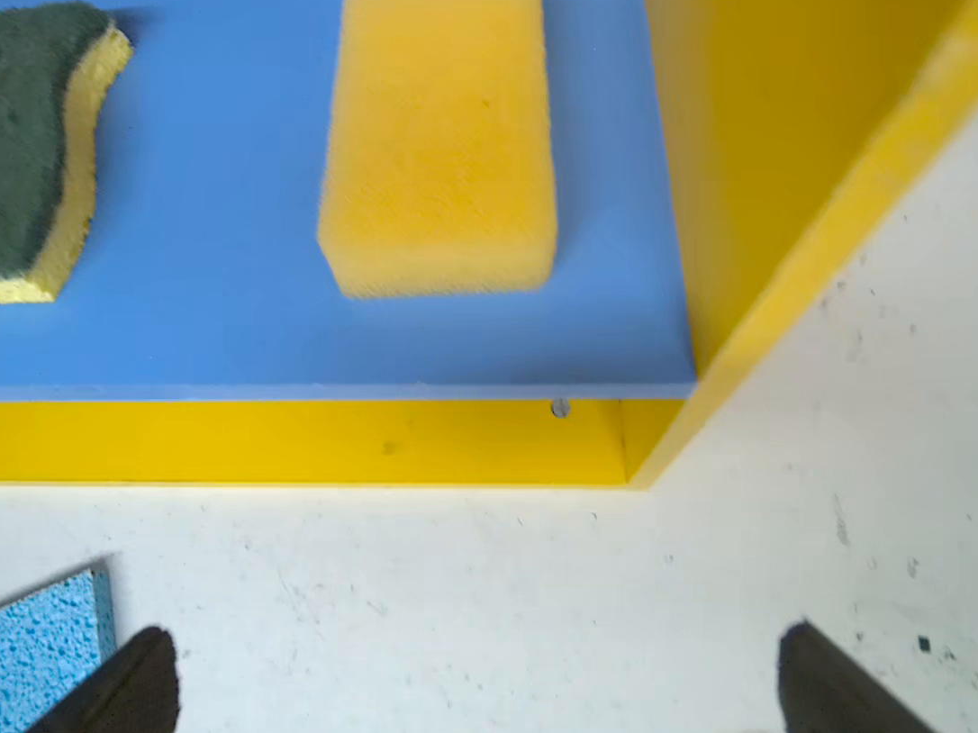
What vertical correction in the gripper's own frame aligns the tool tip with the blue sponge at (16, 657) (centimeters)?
Move the gripper 16.8 centimetres down.
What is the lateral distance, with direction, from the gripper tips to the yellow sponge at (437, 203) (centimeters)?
Estimate: 1.3 centimetres to the left.
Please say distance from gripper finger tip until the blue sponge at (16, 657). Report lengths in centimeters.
About 29.6 centimetres from the blue sponge at (16, 657).
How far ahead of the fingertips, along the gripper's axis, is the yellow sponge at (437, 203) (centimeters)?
10.7 centimetres or so.
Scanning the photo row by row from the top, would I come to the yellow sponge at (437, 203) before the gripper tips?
Yes.
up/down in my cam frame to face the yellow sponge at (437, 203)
Up, as the camera sees it.
